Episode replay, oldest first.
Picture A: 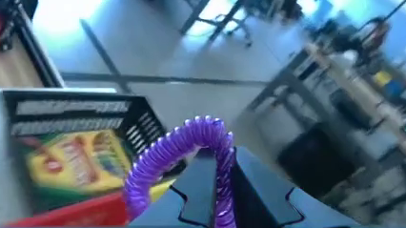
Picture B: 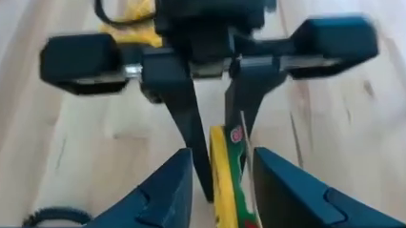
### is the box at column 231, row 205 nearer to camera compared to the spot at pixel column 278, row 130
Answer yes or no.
yes

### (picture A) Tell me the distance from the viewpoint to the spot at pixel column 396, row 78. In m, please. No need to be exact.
2.9 m

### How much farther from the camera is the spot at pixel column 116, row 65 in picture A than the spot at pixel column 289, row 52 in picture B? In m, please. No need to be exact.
2.0 m

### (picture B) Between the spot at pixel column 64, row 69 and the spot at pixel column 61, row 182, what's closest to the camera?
the spot at pixel column 64, row 69

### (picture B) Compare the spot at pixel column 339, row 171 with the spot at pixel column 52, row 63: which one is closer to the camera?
the spot at pixel column 52, row 63

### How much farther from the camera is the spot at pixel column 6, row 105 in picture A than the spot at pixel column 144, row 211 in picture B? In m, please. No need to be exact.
0.2 m

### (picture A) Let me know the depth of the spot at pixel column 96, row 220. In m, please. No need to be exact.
0.2 m

